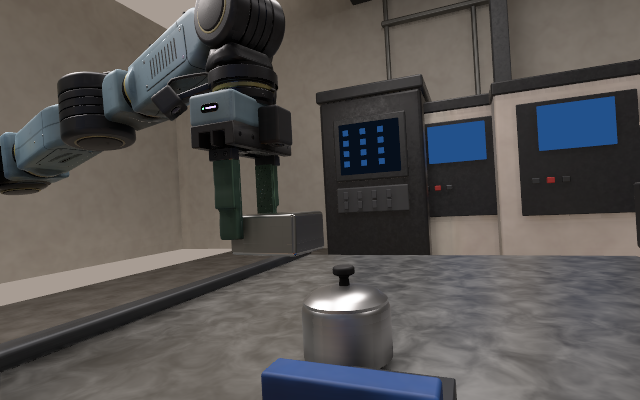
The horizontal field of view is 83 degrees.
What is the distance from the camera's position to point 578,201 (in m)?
3.526

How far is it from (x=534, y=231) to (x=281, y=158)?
606.5cm

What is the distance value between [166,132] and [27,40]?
3434 millimetres

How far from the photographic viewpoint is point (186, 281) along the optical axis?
534.1 cm

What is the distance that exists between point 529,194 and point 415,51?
4886mm

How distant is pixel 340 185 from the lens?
15.203ft

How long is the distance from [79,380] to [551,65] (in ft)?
26.584

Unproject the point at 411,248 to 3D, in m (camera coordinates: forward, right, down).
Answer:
(4.309, 1.092, 0.579)

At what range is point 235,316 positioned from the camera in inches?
27.35

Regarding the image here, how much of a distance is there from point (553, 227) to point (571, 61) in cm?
453.2

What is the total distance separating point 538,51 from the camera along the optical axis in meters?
6.681

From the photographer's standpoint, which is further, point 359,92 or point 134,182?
point 134,182

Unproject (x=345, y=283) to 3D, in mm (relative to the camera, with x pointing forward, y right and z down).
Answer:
(483, 34, 112)

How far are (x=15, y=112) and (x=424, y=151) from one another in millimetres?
7001

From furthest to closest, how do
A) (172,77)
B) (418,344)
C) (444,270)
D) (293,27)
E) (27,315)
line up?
(293,27) → (27,315) → (444,270) → (418,344) → (172,77)

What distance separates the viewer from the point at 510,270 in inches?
38.15

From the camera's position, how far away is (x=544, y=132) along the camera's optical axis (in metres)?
3.604

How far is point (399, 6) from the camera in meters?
7.621

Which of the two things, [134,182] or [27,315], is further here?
[134,182]

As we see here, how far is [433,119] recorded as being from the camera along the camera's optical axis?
14.548 feet

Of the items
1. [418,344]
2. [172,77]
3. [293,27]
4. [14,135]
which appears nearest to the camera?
[172,77]

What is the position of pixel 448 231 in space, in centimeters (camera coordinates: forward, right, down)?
(438.5, 156.1, 38.3)

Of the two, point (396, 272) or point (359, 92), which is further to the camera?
point (359, 92)
